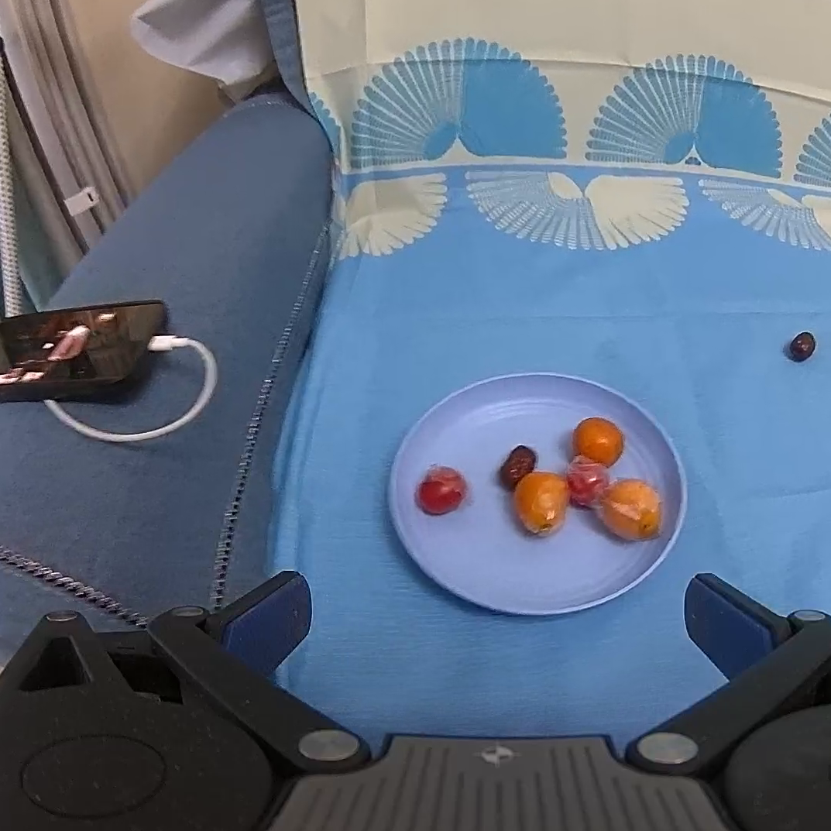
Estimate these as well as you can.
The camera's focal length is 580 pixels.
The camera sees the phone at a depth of 276 millimetres.
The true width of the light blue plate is 201 millimetres.
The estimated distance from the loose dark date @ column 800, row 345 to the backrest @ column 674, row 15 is 444 millimetres.
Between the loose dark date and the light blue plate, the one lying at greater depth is the loose dark date.
